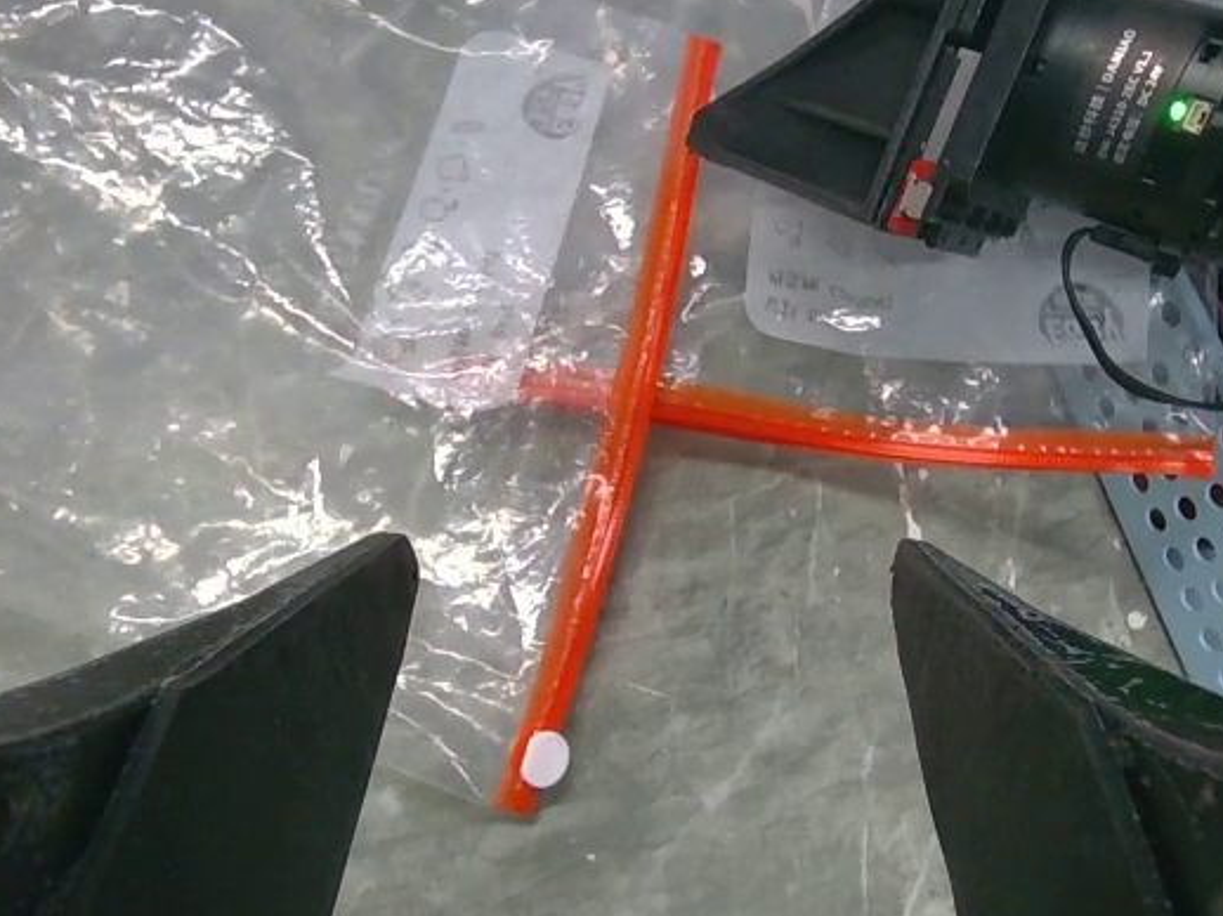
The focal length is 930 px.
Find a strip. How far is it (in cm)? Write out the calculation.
Position in the image: (629, 409)
Edge pixels: (522, 814), (717, 45)
Size in the image = √((717 - 522)² + (814 - 45)²) = 793 px
Real size ≈ 27.4 cm
Depth = focal length × real size / size in the image = 930 × 27.4 / 793 = 32.1 cm
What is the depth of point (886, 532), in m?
0.33
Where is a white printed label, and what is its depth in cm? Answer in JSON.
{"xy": [834, 284], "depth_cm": 35.0}
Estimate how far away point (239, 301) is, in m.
0.30
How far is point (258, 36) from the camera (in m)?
0.34
